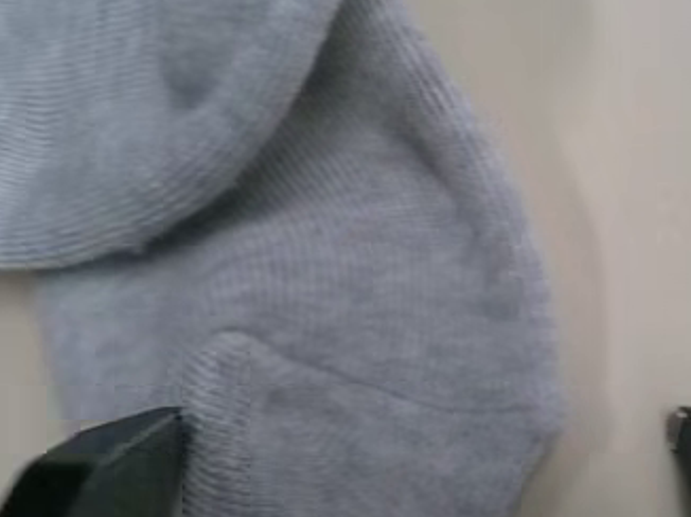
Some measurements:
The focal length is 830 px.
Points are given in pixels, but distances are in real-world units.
The Euclidean distance from point (556, 371) to point (189, 276) measures 48 mm.
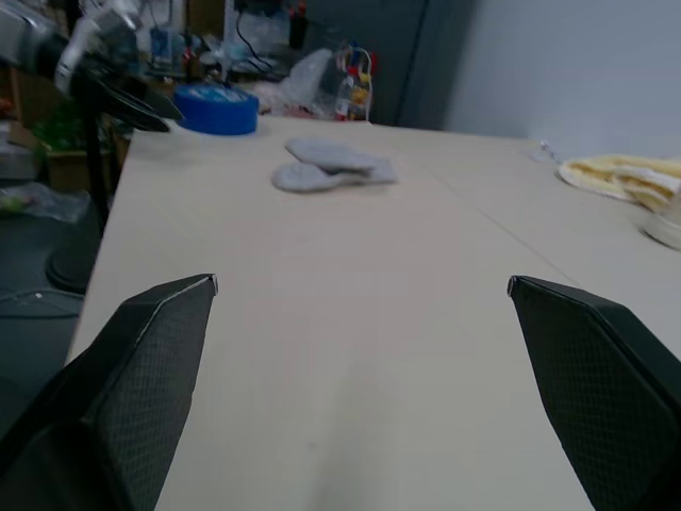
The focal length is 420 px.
The Euclidean distance from point (219, 134) to point (204, 291) measures 531 mm.
